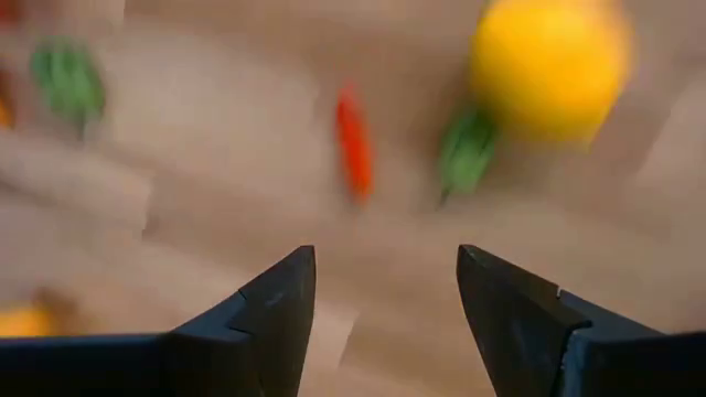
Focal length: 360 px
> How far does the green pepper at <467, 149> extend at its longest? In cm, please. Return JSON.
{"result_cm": 4.2}
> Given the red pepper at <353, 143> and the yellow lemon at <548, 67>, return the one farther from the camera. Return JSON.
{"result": "red pepper"}
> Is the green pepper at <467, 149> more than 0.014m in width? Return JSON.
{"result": true}
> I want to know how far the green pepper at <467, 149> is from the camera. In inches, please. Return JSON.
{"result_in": 6.7}
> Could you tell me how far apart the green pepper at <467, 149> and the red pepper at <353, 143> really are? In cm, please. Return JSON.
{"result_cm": 5.6}
